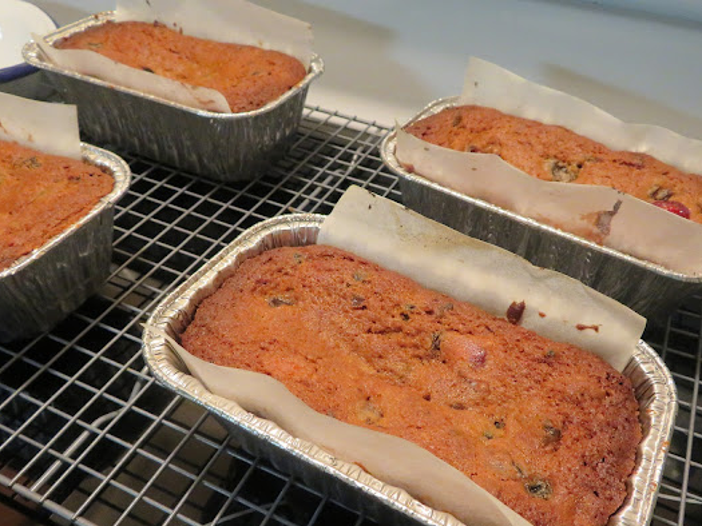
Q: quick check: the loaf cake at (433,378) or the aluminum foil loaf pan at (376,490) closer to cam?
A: That's the aluminum foil loaf pan.
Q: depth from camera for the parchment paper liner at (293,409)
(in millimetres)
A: It's about 275mm away.
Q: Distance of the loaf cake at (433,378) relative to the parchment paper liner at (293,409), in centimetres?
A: Roughly 6.0cm.
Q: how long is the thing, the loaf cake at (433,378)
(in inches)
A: Estimated 6.8in.
